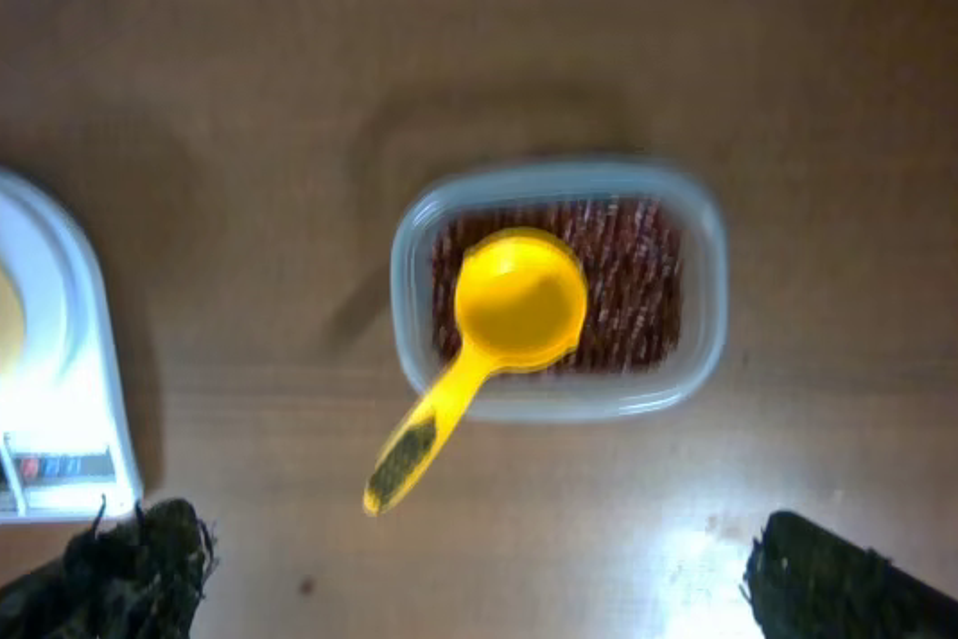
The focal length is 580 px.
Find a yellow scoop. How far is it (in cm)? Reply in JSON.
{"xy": [519, 297], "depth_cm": 29.1}
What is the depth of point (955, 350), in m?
0.34
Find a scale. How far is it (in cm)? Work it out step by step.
Position in the image: (26, 458)
Endpoints: (28, 183), (28, 521)
Apparent span = 521 - 183 = 338 px
True span: about 21.7 cm
Distance from the camera = focal length * true span / apparent span = 580 * 21.7 / 338 = 37.2 cm
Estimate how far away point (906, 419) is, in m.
0.35
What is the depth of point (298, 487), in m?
0.38
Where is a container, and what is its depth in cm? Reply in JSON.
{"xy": [567, 397], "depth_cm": 29.2}
